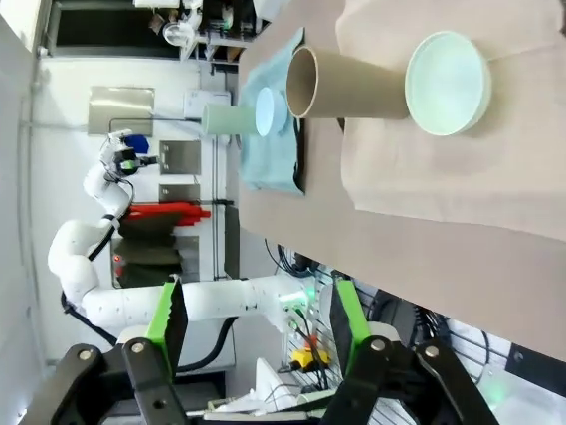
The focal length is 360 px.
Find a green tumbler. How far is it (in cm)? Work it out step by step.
Pixel: (220, 118)
Edges: (229, 106), (229, 133)
Size in pixels = 133 − 106 = 27 px
True size ≈ 7.4 cm
Depth = focal length × true size / size in pixels = 360 × 7.4 / 27 = 98.7 cm
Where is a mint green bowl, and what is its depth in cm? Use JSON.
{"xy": [448, 81], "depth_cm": 36.3}
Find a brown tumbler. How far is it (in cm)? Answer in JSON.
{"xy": [330, 86], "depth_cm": 38.6}
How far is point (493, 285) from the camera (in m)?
0.329
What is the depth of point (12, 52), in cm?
312.7
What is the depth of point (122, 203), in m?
1.203
